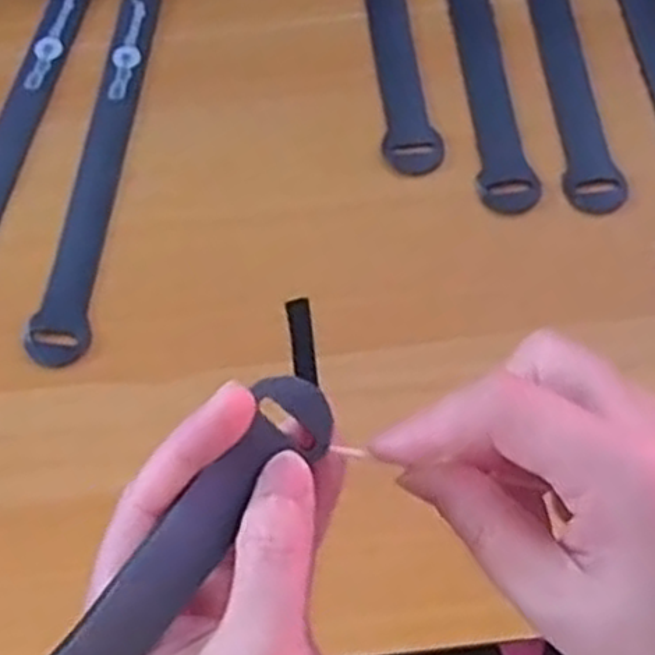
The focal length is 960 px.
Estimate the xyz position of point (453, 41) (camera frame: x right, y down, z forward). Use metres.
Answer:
(0.061, -0.137, 0.479)

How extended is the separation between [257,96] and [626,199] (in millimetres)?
175

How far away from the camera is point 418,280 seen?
0.415m

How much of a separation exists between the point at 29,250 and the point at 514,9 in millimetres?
262

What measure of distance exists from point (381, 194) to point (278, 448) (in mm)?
204

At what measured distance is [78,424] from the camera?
0.394 meters

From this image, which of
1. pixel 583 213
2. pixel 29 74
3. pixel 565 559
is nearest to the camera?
pixel 565 559

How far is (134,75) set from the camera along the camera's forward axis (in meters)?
0.472

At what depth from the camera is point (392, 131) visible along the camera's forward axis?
1.482ft

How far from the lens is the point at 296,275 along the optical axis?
0.417 metres

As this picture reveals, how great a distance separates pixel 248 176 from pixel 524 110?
13.3cm

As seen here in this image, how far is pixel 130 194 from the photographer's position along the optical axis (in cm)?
43.7

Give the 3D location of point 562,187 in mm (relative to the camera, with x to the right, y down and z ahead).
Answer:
(105, -62, 439)

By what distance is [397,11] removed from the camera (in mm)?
488

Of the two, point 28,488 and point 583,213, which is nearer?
point 28,488

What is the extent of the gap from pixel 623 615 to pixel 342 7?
0.347m

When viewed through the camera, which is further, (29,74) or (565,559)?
(29,74)

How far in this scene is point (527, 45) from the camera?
0.477 meters

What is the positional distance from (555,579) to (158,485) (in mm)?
107

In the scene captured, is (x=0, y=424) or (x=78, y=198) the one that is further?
(x=78, y=198)

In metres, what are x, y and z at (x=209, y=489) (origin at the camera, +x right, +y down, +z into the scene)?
(-0.031, 0.043, 0.251)

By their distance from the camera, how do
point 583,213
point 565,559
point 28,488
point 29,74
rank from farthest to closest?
point 29,74, point 583,213, point 28,488, point 565,559

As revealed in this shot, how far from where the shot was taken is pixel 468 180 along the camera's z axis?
440 mm
